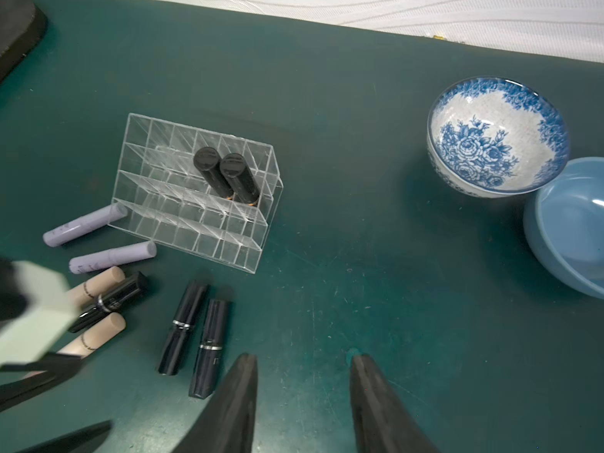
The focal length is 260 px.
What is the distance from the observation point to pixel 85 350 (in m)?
0.24

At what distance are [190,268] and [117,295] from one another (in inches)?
2.75

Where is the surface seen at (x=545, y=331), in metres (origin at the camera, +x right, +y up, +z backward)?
(0.219, -0.088, -0.238)

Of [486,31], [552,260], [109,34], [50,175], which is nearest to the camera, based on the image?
[552,260]

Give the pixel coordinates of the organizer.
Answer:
(191, 197)

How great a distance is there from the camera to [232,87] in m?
0.34

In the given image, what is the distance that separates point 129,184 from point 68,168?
0.295ft

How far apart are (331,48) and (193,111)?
205mm

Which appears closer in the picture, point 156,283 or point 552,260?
point 552,260

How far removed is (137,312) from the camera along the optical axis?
0.26 metres

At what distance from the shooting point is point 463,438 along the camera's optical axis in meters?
0.22

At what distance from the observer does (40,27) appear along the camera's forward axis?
15.26 inches

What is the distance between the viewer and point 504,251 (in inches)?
10.28

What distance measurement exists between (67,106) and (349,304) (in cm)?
44.6

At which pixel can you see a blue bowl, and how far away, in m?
[599,229], 0.256 m

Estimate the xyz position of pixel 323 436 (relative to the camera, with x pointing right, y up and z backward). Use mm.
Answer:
(18, -166, -223)

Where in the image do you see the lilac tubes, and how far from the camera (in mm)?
(86, 225), 278 mm

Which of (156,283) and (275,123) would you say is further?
(275,123)

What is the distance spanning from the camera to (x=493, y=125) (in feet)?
0.91

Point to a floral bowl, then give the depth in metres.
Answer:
(496,136), 0.277 metres

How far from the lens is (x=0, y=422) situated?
23.7cm
